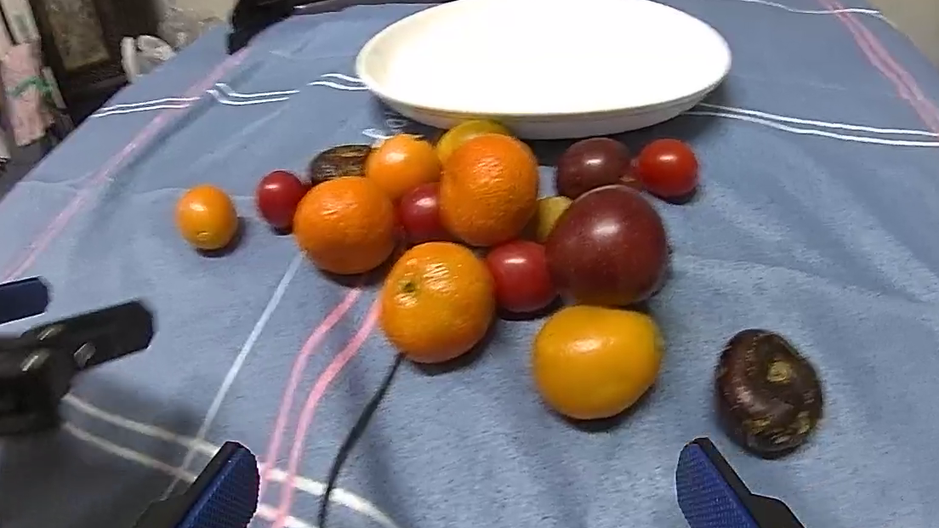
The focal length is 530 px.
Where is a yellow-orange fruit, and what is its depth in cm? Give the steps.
Location: (594, 360)
Endpoints: (531, 359), (659, 369)
Size in pixels = sqrt((659 - 531)**2 + (369 - 359)**2) = 128 px
True size ~ 4.0 cm
Distance = focal length * true size / size in pixels = 530 * 4.0 / 128 = 16.6 cm
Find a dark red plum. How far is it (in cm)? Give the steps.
Location: (605, 247)
Endpoints: (593, 189), (620, 307)
Size in pixels = sqrt((620 - 593)**2 + (307 - 189)**2) = 121 px
True size ~ 3.8 cm
Distance = focal length * true size / size in pixels = 530 * 3.8 / 121 = 16.6 cm
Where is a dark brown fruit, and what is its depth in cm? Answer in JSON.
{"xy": [769, 392], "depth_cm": 14.2}
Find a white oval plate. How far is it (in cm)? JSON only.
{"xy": [543, 60], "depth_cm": 36.1}
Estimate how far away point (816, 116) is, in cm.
28.1
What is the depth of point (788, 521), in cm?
7.3
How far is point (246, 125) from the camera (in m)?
0.370
